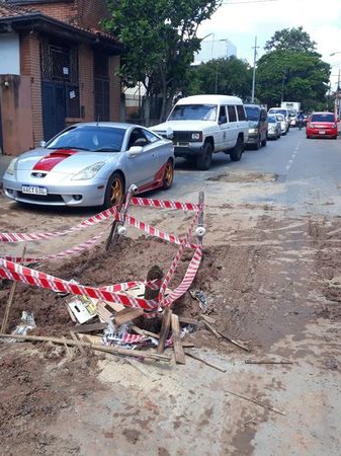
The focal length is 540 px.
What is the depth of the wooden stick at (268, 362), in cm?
397.5
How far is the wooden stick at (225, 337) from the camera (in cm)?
436.5
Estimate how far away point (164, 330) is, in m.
4.172
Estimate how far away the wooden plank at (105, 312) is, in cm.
445.9
